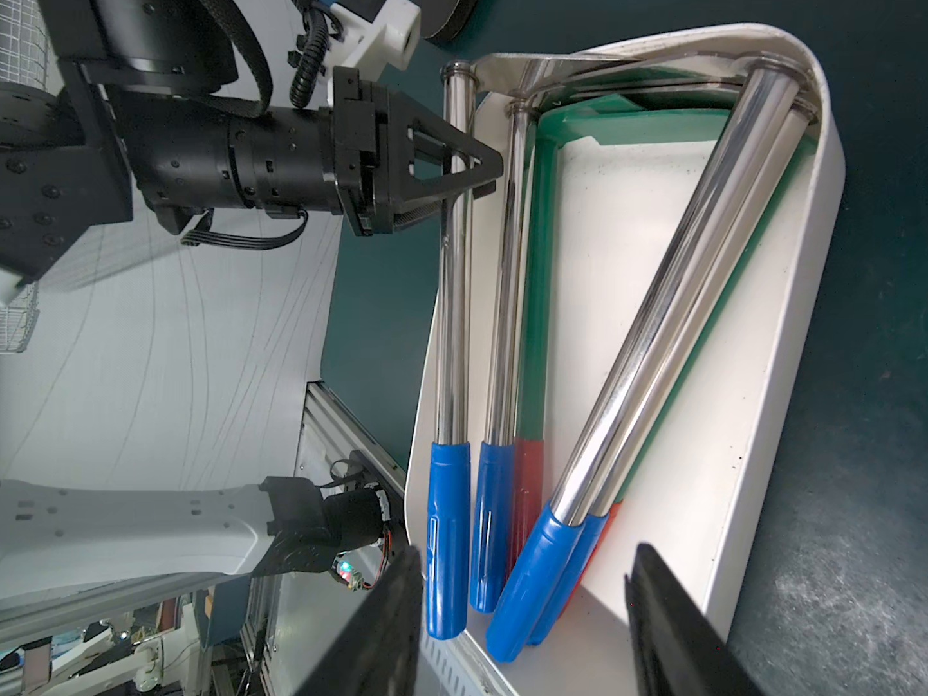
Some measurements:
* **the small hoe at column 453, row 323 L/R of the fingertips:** Left
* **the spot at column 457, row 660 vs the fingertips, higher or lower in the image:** Lower
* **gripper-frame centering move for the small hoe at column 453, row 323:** 1.6 inches to the left / 1.4 inches down
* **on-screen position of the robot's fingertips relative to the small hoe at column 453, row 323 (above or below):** Below
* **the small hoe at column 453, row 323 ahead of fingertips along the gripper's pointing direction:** 7.6 inches
